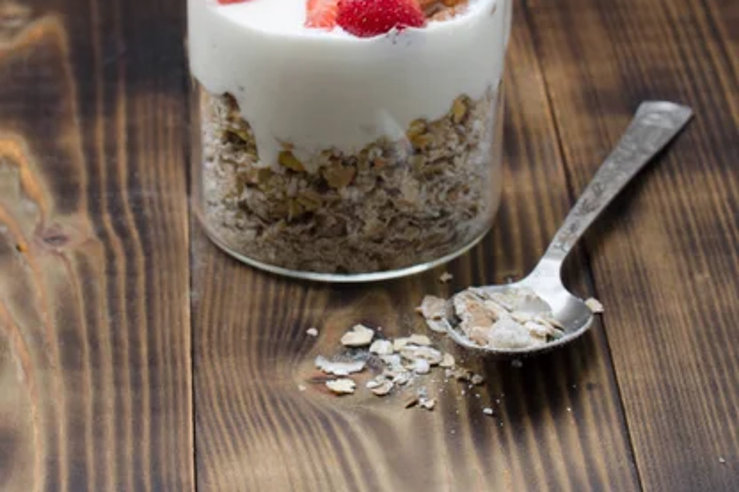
Operator: How far is the glass jar near [341, 70] away from the metal spoon near [581, 219] (centimetres)? Roughly is fine.
Robot: 9
Operator: How long is the granola layer near [352, 190], as best you can tell (centimetres)? Roughly is fine.
Robot: 7
Operator: Where along the depth axis is the white yogurt layer near [341, 63], counting from the camera (centimetres)? Roughly is fine.
Robot: 63
Operator: What depth would a depth sensor at the camera report for the granola layer near [352, 190] (centimetres)? Roughly is fine.
Robot: 65
